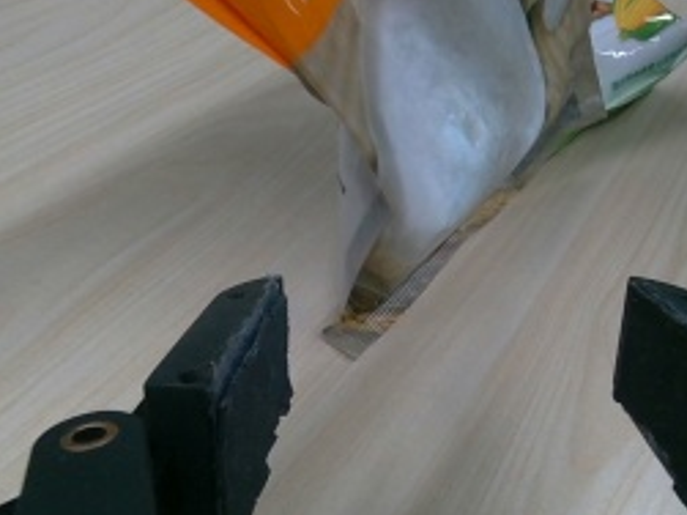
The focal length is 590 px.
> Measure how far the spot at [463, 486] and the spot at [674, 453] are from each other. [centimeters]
About 8.1 cm.
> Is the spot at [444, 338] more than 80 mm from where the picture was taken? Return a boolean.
True
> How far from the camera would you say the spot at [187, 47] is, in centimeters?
About 29.7 cm.
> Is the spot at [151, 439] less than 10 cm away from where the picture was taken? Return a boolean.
True
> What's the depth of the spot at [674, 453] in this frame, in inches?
About 3.2 in.
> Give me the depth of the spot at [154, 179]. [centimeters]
About 23.3 cm.
